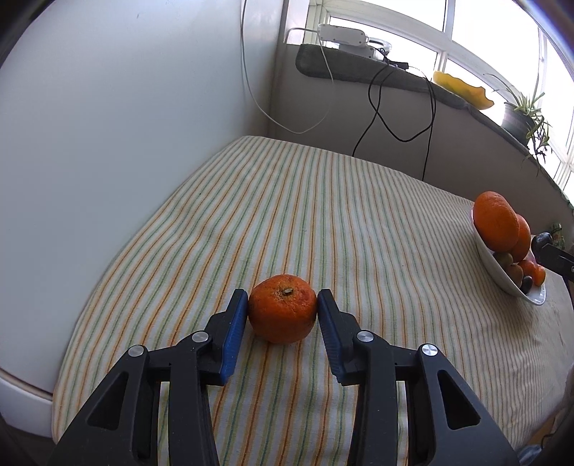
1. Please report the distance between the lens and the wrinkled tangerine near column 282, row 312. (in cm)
10 cm
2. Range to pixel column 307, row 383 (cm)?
10 cm
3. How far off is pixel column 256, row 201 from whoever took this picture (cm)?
21 cm
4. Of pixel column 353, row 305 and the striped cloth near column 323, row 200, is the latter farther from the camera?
yes
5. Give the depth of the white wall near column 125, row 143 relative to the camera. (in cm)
12 cm
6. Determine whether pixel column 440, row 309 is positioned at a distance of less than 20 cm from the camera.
yes
